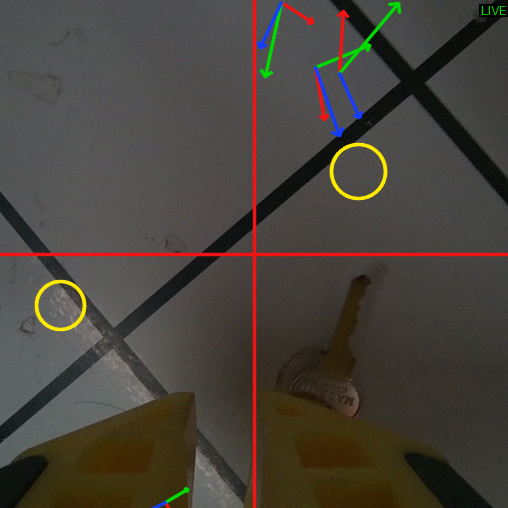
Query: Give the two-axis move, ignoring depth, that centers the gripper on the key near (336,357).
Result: right 3 cm, up 0 cm
